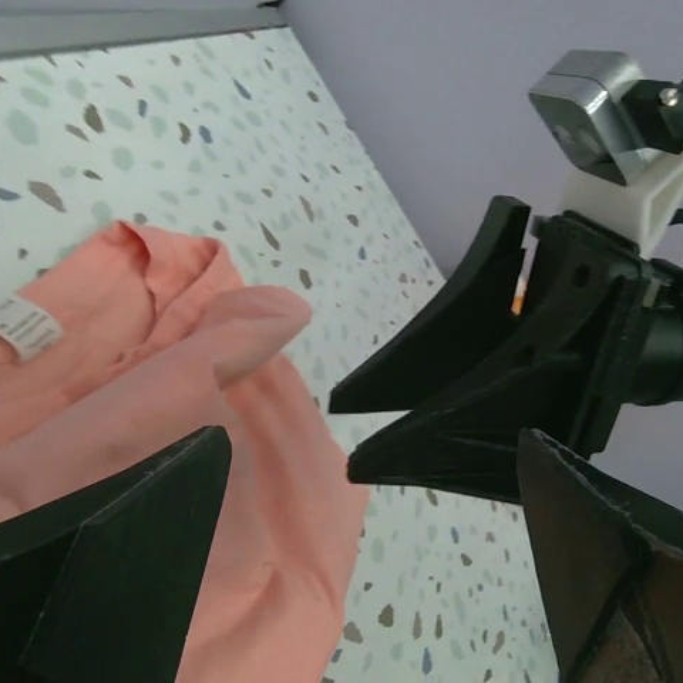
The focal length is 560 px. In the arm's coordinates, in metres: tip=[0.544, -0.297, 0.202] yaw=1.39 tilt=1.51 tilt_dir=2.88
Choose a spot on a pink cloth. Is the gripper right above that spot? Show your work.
Pink cloth: at (110, 416)
Spot straight below the gripper: (55, 558)
Error right in the image: about -0.025 m, after correcting for the viewing angle (in raw pixels, the point is right of the landing spot)
Error up in the image: about 0.035 m
Image right, in the arm's axes = (cos(yaw), sin(yaw)) = (cos(1.39), sin(1.39)) = (0.180, 0.984)
Image up, in the arm's axes = (-sin(yaw), cos(yaw)) = (-0.984, 0.180)
Move = error right * image right + error up * image up = -0.025 * (0.180, 0.984) + 0.035 * (-0.984, 0.180) = (-0.039, -0.018) m
Goal = tip + move = (0.544, -0.297) + (-0.039, -0.018) = (0.505, -0.315) m
Distance to move = sqrt((-0.039)^2 + (-0.018)^2) = 0.043 m
Lined up (within 0.02 m)? 0.043 >= 0.02, so no
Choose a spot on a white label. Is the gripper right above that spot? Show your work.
White label: at (14, 319)
Spot straight below the gripper: (55, 558)
Error right in the image: about -0.057 m
Error up in the image: about 0.093 m
Image right, in the arm's axes = (cos(yaw), sin(yaw)) = (cos(1.39), sin(1.39)) = (0.180, 0.984)
Image up, in the arm's axes = (-sin(yaw), cos(yaw)) = (-0.984, 0.180)
Move = error right * image right + error up * image up = -0.057 * (0.180, 0.984) + 0.093 * (-0.984, 0.180) = (-0.102, -0.039) m
Goal = tip + move = (0.544, -0.297) + (-0.102, -0.039) = (0.442, -0.336) m
Distance to move = sqrt((-0.102)^2 + (-0.039)^2) = 0.109 m
Lined up (within 0.02 m)? 0.109 >= 0.02, so no
